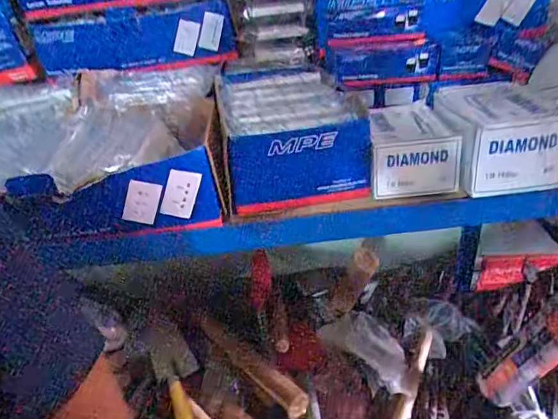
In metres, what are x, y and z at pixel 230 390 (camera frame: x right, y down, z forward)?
(-0.084, 0.311, 0.804)

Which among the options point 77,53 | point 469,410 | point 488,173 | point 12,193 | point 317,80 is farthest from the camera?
point 469,410

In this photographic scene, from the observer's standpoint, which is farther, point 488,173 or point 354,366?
point 354,366

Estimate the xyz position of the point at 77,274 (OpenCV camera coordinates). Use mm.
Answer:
(-196, 63, 456)

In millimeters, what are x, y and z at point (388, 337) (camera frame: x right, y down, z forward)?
(199, 232, 848)

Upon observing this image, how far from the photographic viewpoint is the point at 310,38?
2.166 ft

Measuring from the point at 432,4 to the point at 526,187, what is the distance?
31.9 cm

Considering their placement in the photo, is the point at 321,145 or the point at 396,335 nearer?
the point at 321,145

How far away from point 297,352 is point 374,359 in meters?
0.134

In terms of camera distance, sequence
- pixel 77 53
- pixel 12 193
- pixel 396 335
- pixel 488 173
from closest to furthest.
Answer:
1. pixel 12 193
2. pixel 488 173
3. pixel 77 53
4. pixel 396 335

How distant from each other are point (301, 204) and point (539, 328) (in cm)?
45.9

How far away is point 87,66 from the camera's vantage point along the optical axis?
0.650 metres

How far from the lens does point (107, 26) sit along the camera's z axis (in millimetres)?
650

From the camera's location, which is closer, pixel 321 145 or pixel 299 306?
pixel 321 145

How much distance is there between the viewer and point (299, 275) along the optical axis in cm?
86.9

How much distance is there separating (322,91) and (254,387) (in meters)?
0.515

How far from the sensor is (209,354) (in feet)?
2.613

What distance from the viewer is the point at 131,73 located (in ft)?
2.100

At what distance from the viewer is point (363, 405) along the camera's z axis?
0.775 meters

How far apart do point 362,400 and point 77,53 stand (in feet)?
2.266

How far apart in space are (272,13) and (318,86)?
0.612 ft

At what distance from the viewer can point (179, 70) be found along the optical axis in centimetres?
65.0

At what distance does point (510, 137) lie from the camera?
1.423 feet
